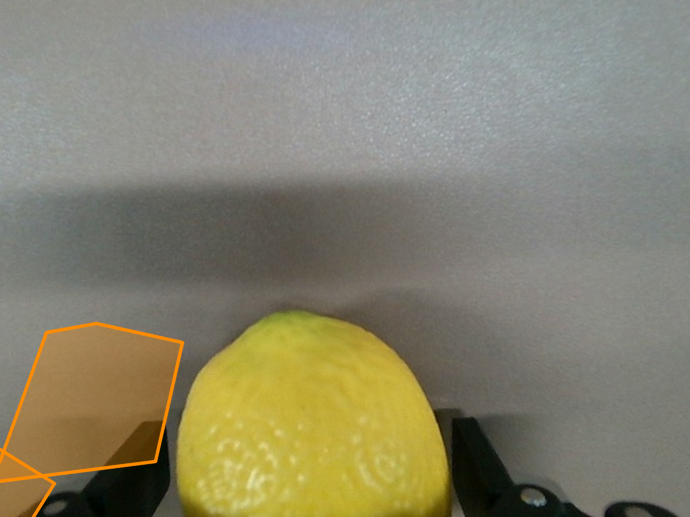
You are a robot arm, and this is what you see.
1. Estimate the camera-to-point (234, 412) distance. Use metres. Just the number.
0.104
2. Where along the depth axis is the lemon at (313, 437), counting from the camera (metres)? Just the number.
0.098
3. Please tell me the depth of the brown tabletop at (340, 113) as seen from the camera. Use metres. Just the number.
0.131
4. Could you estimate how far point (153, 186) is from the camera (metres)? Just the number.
0.136
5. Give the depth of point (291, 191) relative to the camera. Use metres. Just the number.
0.136
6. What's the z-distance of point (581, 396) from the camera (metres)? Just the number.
0.146
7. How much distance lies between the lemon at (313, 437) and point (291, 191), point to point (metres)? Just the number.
0.067
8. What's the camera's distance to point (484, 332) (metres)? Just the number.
0.143
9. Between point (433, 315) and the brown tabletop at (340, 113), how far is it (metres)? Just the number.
0.063
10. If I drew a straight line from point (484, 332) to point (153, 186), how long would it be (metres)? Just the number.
0.104
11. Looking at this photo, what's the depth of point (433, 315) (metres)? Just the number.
0.142
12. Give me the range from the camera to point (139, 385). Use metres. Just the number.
0.149
